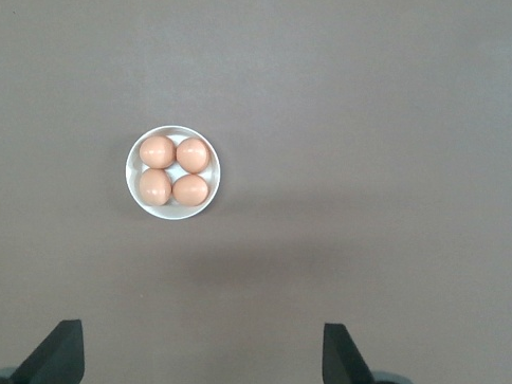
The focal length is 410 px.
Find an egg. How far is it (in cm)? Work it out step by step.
Location: (158, 149)
Edge pixels: (140, 152), (175, 152)
Size in pixels = 175 - 140 = 35 px
True size ≈ 4.3 cm
Depth = focal length * true size / size in pixels = 410 * 4.3 / 35 = 50.4 cm
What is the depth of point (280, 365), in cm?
60.2
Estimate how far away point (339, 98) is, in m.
0.549
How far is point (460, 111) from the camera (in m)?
0.553
